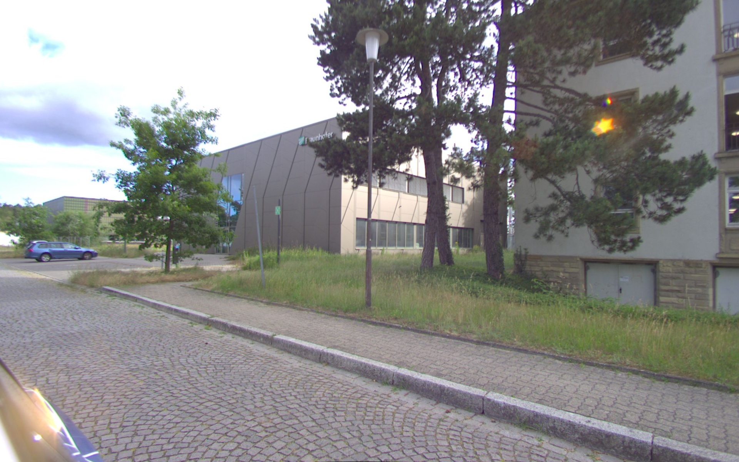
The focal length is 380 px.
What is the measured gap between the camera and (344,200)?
2657 cm

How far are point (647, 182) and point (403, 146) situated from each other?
6.74 m

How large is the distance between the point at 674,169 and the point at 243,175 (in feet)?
103

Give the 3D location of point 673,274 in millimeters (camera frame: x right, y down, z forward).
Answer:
(11637, 1642, 14409)

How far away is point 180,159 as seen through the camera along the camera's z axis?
1561cm

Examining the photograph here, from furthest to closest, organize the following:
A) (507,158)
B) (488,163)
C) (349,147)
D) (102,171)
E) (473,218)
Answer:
(473,218), (102,171), (349,147), (488,163), (507,158)

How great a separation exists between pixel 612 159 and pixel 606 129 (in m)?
0.88

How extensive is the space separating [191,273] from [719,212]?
779 inches

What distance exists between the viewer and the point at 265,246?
2957cm

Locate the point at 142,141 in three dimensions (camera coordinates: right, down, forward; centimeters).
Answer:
(-872, -339, 1514)

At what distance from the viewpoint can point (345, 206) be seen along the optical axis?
1043 inches

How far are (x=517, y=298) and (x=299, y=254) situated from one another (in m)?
16.0

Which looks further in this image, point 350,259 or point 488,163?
point 350,259

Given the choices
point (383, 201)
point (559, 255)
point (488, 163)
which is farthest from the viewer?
point (383, 201)

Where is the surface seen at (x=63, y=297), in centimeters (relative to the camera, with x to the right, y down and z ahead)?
(-826, 182, 1057)

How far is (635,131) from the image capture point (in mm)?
10533

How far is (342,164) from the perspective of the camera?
41.2 ft

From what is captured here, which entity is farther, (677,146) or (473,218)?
(473,218)

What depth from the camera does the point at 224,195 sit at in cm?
1506

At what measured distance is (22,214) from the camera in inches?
1431

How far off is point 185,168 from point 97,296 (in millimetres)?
6073

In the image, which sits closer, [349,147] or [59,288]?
[349,147]

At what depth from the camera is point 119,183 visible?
14.3 m
